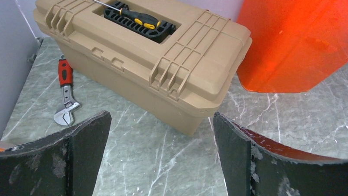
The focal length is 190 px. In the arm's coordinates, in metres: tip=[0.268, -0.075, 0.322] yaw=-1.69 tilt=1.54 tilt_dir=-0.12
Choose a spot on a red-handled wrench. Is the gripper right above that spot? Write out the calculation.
Red-handled wrench: at (65, 98)
Spot straight below the gripper: (149, 189)
Offset right in the picture ≈ -0.238 m
Offset up in the picture ≈ 0.206 m
Picture right, in the arm's axes = (cos(yaw), sin(yaw)) = (cos(-1.69), sin(-1.69)) = (-0.119, -0.993)
Picture up, in the arm's axes = (-sin(yaw), cos(yaw)) = (0.993, -0.119)
Move = offset right × picture right + offset up × picture up = -0.238 × (-0.119, -0.993) + 0.206 × (0.993, -0.119) = (0.233, 0.212) m
New position = tip + move = (0.268, -0.075) + (0.233, 0.212) = (0.501, 0.137) m
Length of the move = √(0.233² + 0.212²) = 0.315 m
Lined up (within 0.02 m)? 0.315 ≥ 0.02, so no
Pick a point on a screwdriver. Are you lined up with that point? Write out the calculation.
Screwdriver: at (135, 18)
Spot straight below the gripper: (149, 189)
Offset right in the picture ≈ -0.057 m
Offset up in the picture ≈ 0.267 m
Picture right, in the arm's axes = (cos(yaw), sin(yaw)) = (cos(-1.69), sin(-1.69)) = (-0.119, -0.993)
Picture up, in the arm's axes = (-sin(yaw), cos(yaw)) = (0.993, -0.119)
Move = offset right × picture right + offset up × picture up = -0.057 × (-0.119, -0.993) + 0.267 × (0.993, -0.119) = (0.272, 0.025) m
New position = tip + move = (0.268, -0.075) + (0.272, 0.025) = (0.540, -0.050) m
Length of the move = √(0.272² + 0.025²) = 0.273 m
Lined up (within 0.02 m)? 0.273 ≥ 0.02, so no
